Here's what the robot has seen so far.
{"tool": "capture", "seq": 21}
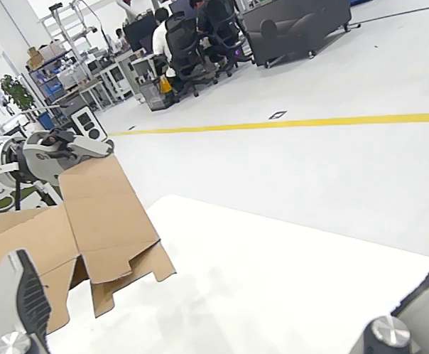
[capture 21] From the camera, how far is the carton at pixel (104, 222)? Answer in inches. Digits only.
14.3
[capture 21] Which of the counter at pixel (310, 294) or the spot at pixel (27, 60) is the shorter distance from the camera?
counter at pixel (310, 294)
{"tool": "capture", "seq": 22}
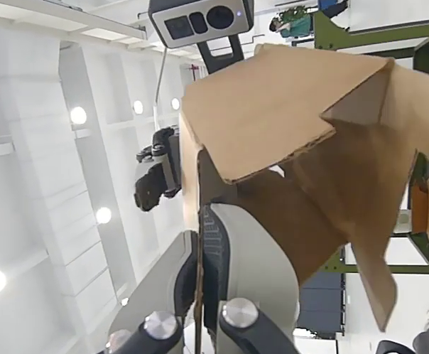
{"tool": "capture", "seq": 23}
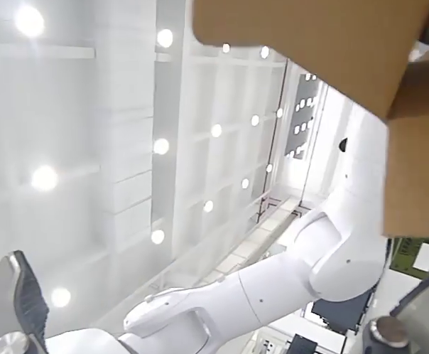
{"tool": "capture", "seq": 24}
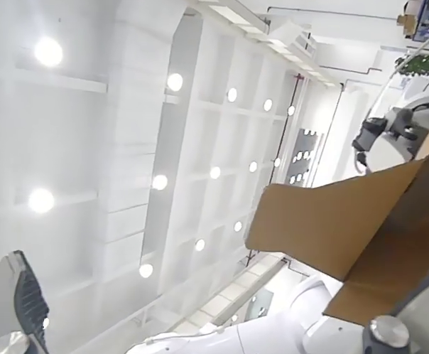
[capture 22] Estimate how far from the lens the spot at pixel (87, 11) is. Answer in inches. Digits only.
163.4
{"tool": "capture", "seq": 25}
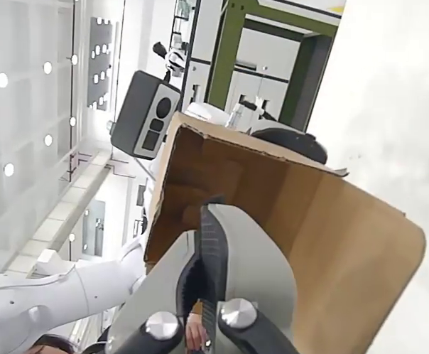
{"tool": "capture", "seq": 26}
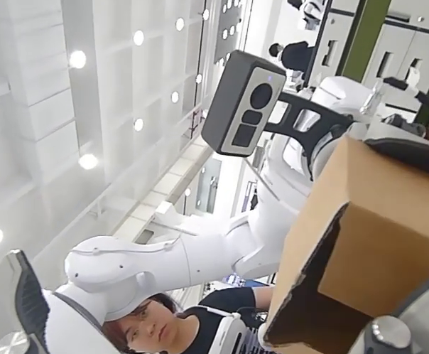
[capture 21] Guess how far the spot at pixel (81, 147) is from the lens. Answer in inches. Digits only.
17.3
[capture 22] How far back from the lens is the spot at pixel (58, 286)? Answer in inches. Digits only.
153.0
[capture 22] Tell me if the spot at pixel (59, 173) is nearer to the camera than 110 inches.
no
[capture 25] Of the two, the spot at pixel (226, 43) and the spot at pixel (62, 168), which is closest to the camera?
spot at pixel (226, 43)
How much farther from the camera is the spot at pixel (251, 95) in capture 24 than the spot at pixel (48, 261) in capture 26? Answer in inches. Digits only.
33.6
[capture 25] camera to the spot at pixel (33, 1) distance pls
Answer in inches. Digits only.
177.6
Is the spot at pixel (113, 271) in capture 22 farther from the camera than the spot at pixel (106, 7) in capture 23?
yes
